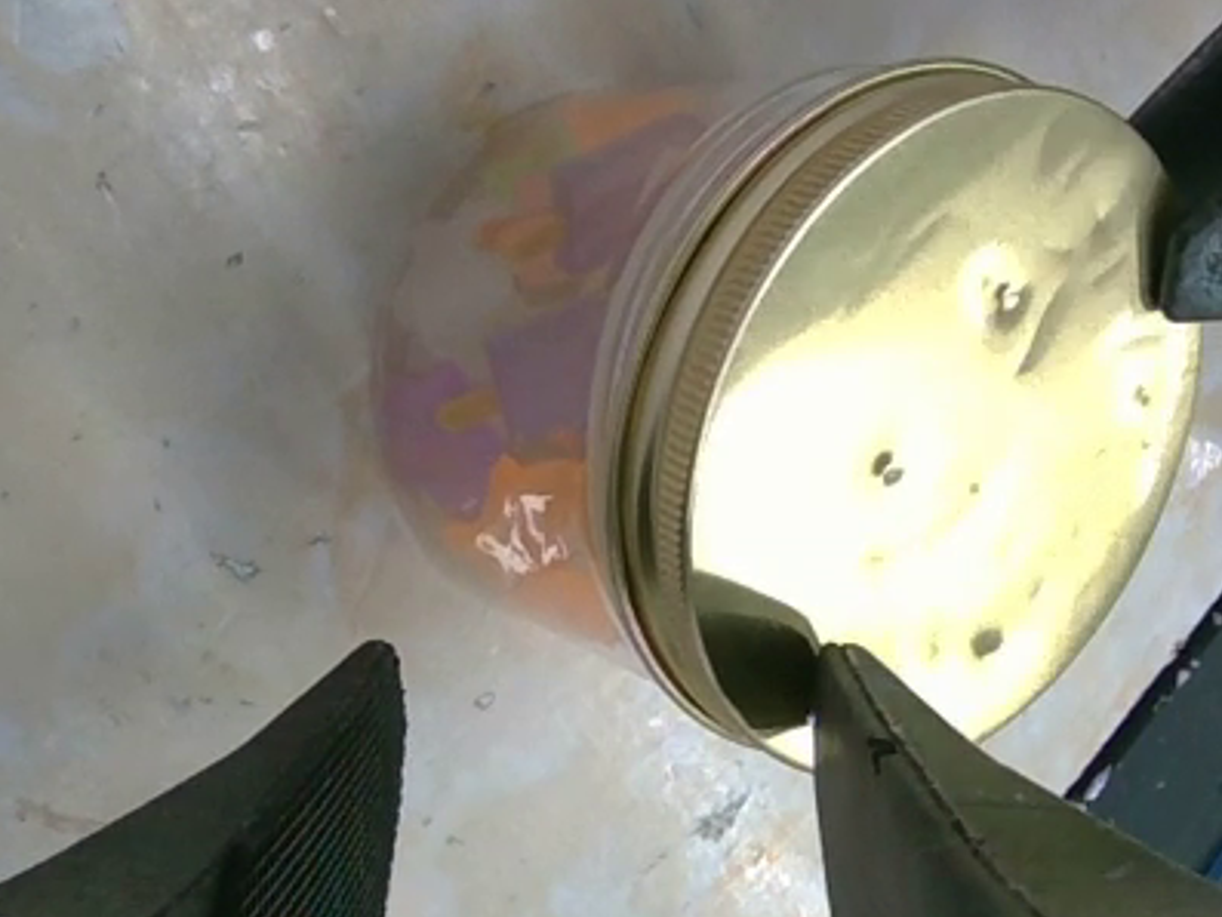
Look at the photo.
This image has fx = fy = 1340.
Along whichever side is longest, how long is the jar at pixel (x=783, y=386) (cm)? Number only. 10.6
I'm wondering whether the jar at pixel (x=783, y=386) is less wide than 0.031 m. No.
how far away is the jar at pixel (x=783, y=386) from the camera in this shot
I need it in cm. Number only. 13.4
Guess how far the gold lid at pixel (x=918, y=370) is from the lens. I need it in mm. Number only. 144
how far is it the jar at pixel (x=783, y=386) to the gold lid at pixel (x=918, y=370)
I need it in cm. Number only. 1.9
